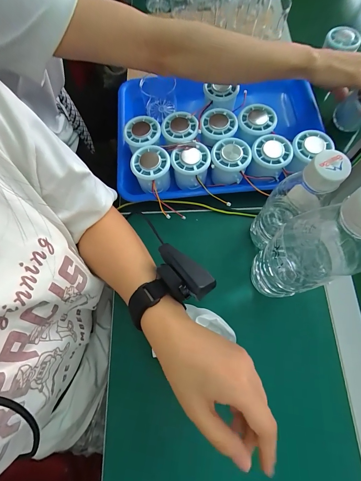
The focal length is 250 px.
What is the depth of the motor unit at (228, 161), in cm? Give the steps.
Edge pixels: (231, 137), (231, 184)
Physical size ≈ 6.9 cm
Apparent size = 184 − 137 = 47 px
Depth = focal length × physical size / apparent size = 250 × 6.9 / 47 = 36.7 cm
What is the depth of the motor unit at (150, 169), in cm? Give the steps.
Edge pixels: (150, 145), (150, 193)
Physical size ≈ 7.1 cm
Apparent size = 193 − 145 = 48 px
Depth = focal length × physical size / apparent size = 250 × 7.1 / 48 = 37.0 cm
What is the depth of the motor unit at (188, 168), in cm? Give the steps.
Edge pixels: (196, 142), (196, 188)
Physical size ≈ 6.8 cm
Apparent size = 188 − 142 = 46 px
Depth = focal length × physical size / apparent size = 250 × 6.8 / 46 = 37.0 cm
